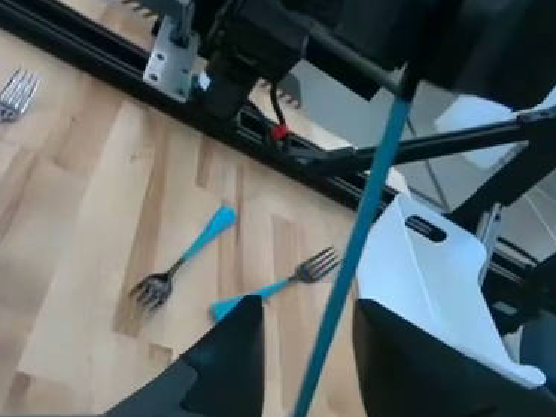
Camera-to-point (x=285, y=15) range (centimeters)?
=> The camera sees point (x=285, y=15) at a depth of 47.2 centimeters.
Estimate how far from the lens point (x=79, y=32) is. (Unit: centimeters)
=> In camera coordinates, point (x=79, y=32) has a depth of 52.1 centimeters.
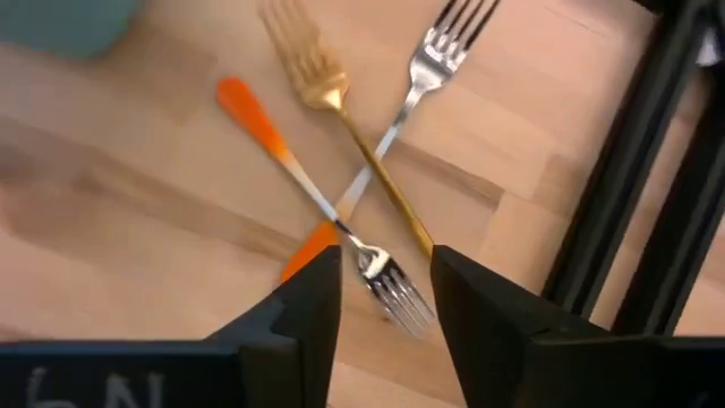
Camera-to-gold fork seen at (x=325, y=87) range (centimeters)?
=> The camera sees the gold fork seen at (x=325, y=87) at a depth of 20.9 centimeters.
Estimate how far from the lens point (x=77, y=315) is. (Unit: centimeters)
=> In camera coordinates, point (x=77, y=315) has a depth of 19.7 centimeters.
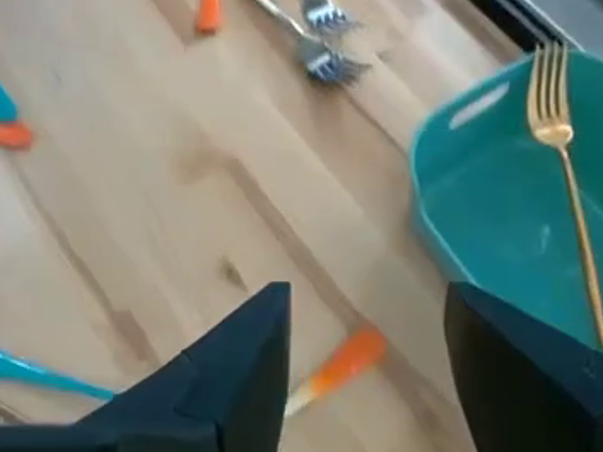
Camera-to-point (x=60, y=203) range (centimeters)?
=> The camera sees point (x=60, y=203) at a depth of 36.2 centimeters.
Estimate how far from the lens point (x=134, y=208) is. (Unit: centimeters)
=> In camera coordinates, point (x=134, y=208) has a depth of 36.2 centimeters.
